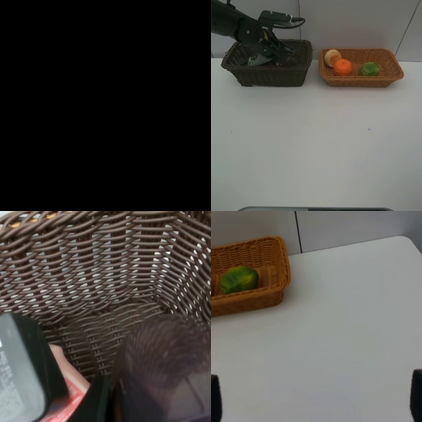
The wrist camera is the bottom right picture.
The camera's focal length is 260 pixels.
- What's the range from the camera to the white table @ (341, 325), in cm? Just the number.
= 50.1
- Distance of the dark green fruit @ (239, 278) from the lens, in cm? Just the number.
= 52.3
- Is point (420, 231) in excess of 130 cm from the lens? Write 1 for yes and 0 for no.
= 0
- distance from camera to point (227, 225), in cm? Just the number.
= 60.3
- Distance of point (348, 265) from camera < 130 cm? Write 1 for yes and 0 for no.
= 1
